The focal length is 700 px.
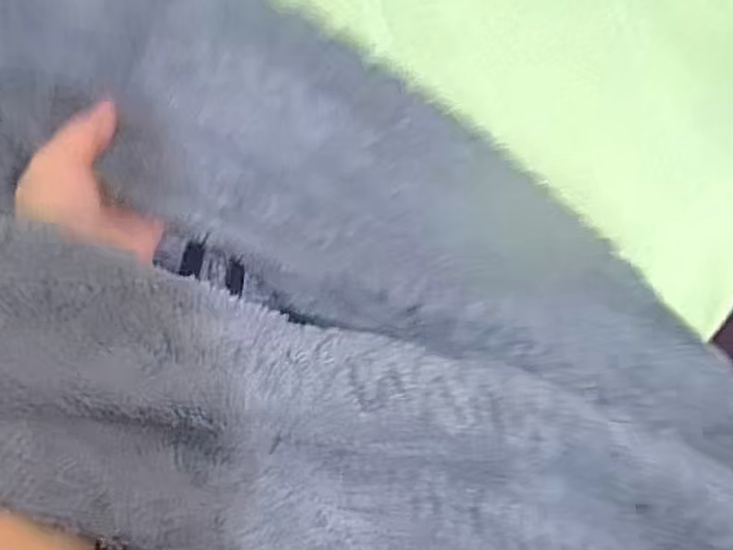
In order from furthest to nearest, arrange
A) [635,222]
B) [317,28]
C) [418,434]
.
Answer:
[635,222], [317,28], [418,434]

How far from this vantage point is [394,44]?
591 mm

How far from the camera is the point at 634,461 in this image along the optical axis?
439mm

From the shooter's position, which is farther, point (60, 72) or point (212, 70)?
point (212, 70)

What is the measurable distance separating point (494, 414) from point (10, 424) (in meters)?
0.260

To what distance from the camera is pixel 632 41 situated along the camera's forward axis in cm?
65.3

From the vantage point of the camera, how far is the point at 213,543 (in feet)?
1.044

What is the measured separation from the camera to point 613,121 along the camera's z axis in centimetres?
64.1

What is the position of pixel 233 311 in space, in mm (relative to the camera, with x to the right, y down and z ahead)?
(-71, 21, 362)

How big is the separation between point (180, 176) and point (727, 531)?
0.399 meters

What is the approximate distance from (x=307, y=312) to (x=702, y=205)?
15.26 inches

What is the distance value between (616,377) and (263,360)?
277 millimetres

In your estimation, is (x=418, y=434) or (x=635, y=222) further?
(x=635, y=222)

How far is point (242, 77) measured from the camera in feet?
1.458

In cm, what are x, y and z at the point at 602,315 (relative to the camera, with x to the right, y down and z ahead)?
(16.0, 3.4, 51.0)

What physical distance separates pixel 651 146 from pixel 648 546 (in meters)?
0.348

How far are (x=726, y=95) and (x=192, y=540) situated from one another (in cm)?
58.9

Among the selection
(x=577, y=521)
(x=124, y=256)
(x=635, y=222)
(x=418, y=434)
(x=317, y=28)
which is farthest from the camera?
(x=635, y=222)

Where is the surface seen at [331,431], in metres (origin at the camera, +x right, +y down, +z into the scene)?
(-0.019, 0.083, 0.356)

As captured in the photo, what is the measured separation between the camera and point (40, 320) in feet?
0.983

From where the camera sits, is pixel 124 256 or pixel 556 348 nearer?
pixel 124 256

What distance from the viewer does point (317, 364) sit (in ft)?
1.176

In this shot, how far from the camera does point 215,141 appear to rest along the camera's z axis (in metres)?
0.424
